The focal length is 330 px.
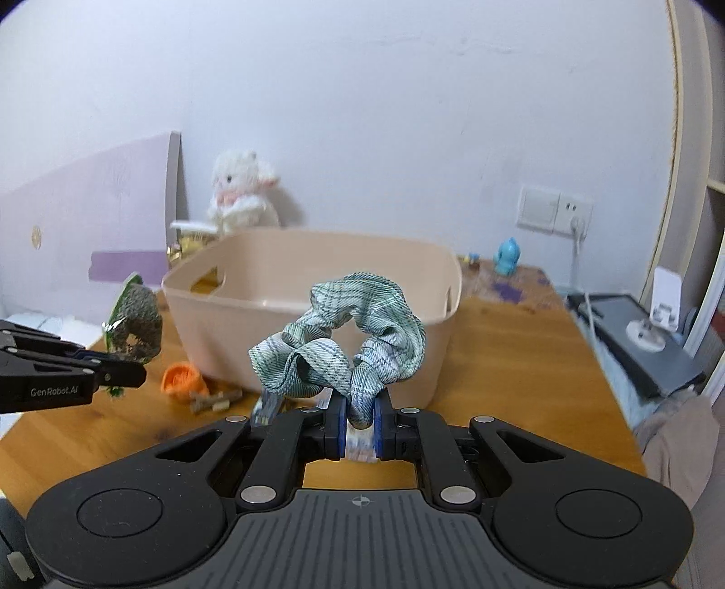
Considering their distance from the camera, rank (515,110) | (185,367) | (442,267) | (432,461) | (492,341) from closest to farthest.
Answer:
(432,461), (185,367), (442,267), (492,341), (515,110)

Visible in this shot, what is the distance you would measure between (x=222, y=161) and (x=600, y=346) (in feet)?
2.642

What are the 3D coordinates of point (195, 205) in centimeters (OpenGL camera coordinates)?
(-41.2, 28.5, -74.6)

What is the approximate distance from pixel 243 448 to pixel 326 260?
379 mm

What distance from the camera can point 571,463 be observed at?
0.060 m

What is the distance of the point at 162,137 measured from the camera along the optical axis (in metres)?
0.621

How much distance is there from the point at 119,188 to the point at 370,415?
91.8cm

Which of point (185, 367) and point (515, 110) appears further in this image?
point (515, 110)

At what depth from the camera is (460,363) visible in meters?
0.389

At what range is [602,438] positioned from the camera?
274 millimetres

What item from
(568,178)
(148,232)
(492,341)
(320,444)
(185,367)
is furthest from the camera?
(148,232)

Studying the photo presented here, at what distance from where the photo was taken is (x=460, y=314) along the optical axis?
0.486m

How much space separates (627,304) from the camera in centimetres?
59.1

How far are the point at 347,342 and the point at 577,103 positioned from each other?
67.8 cm

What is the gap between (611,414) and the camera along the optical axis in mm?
301

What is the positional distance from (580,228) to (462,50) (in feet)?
1.441

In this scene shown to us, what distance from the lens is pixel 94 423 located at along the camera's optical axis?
0.905 feet

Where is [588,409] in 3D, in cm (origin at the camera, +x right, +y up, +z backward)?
(26.1, -10.3, -31.3)

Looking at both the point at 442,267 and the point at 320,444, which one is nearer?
the point at 320,444

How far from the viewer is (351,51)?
0.515m

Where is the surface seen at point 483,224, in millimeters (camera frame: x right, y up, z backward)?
(258, 196, -653)

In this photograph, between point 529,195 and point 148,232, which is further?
point 148,232

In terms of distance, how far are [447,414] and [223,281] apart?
1.057 feet
